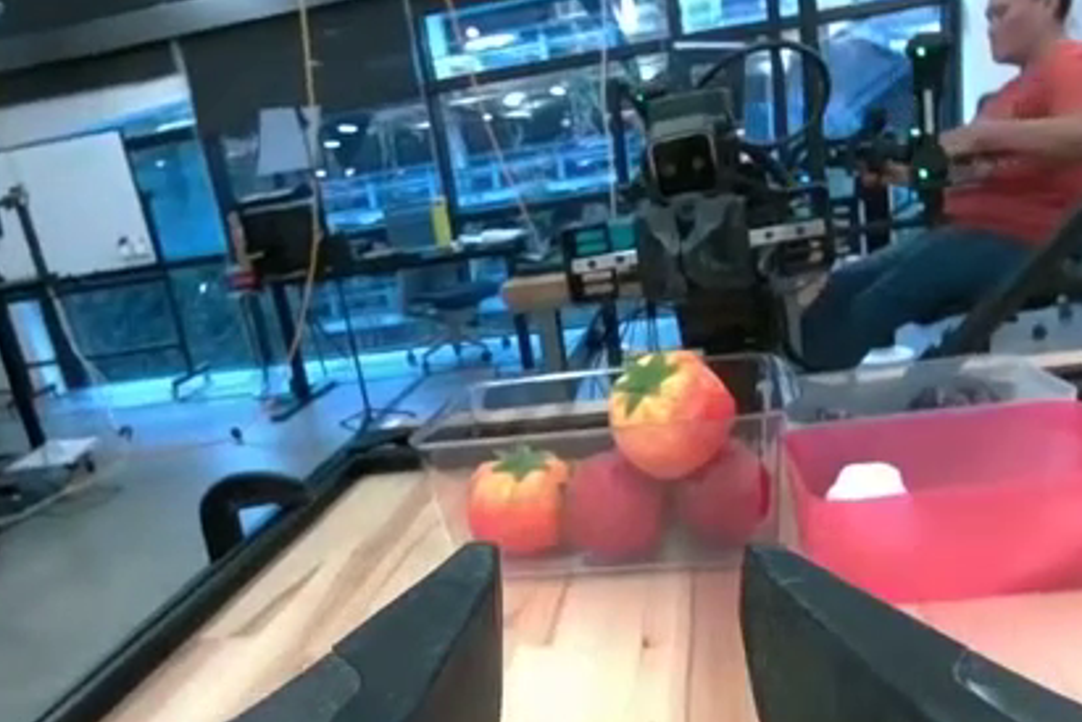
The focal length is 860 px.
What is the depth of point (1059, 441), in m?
0.530
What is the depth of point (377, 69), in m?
4.337
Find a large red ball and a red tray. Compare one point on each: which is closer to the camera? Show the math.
Large red ball: pixel (614, 496), depth ~ 52.5 cm
Red tray: pixel (1028, 512), depth ~ 43.1 cm
Comparison: 43.1 < 52.5
Closer: red tray
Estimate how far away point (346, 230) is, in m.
4.424
